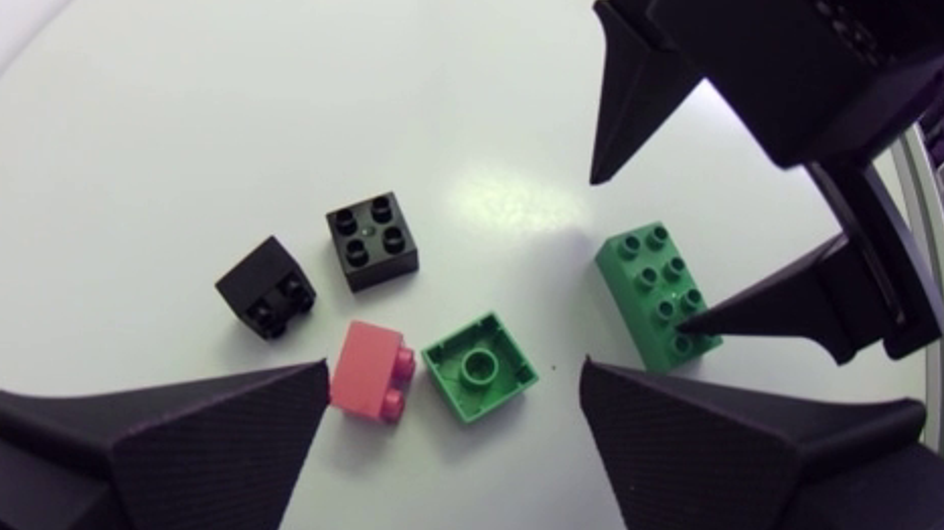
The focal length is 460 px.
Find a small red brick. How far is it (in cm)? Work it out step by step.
Location: (367, 369)
Edges: (359, 417), (387, 328)
Size in pixels = √((387 − 359)² + (417 − 328)²) = 93 px
True size ≈ 3.2 cm
Distance = focal length × true size ÷ size in pixels = 460 × 3.2 ÷ 93 = 15.8 cm
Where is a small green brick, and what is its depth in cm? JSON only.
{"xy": [477, 369], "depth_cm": 16.9}
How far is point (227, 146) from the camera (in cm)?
23.1
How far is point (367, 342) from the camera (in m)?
0.15
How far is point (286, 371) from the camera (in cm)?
9.2
